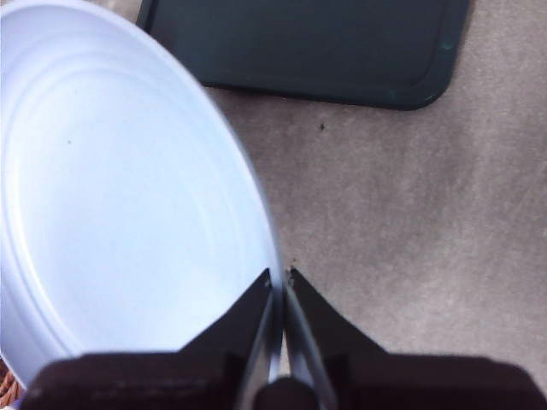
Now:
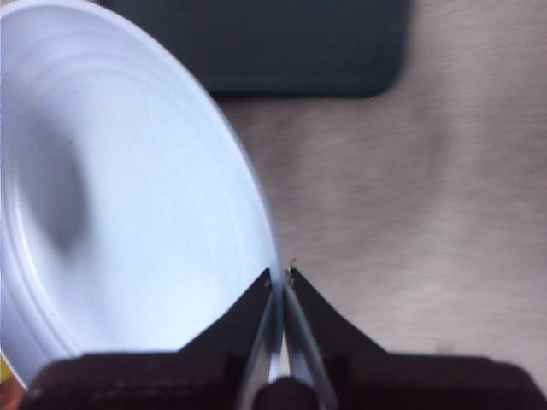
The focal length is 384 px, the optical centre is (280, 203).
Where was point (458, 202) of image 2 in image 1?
[482, 221]
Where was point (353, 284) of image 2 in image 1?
[369, 290]
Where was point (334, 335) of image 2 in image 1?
on the gripper
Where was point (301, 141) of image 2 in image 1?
[332, 145]
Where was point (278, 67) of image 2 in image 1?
[317, 71]
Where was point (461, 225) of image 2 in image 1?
[482, 243]
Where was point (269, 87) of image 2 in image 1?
[307, 90]
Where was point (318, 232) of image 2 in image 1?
[339, 236]
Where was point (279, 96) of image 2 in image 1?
[315, 100]
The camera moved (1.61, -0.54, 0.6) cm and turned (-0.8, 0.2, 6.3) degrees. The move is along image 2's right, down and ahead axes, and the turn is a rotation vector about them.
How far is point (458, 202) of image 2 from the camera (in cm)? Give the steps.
Match in image 1: (482, 221)
Lens distortion: small
Without the rotation = (482, 221) rotated by (0.8, -0.2, -6.3) degrees = (481, 193)
Disparity in x = 481 - 458 = 23 px
Pixels from centre = 481 - 280 = 201 px
Depth = (focal length · move right - pixels from centre · move ahead) / disparity = (384 · 1.61 - 201 · 0.6) / 23 = (618.24 - 120.6) / 23 = 497.64 / 23 = 21.6 cm
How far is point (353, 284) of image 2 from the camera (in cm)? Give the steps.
Match in image 1: (369, 290)
Lens distortion: small
Without the rotation = (369, 290) rotated by (0.8, -0.2, -6.3) degrees = (376, 274)
Disparity in x = 376 - 353 = 23 px
Pixels from centre = 376 - 280 = 96 px
Depth = (focal length · move right - pixels from centre · move ahead) / disparity = (384 · 1.61 - 96 · 0.6) / 23 = (618.24 - 57.6) / 23 = 560.64 / 23 = 24.4 cm
